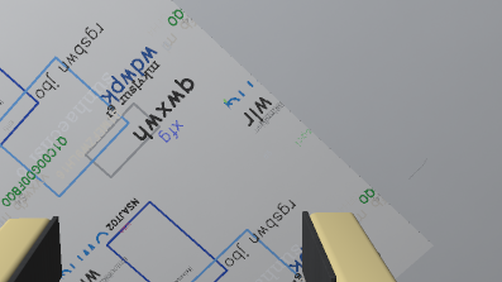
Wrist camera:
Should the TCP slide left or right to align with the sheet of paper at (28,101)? left
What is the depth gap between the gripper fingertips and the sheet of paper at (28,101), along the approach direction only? 83 millimetres
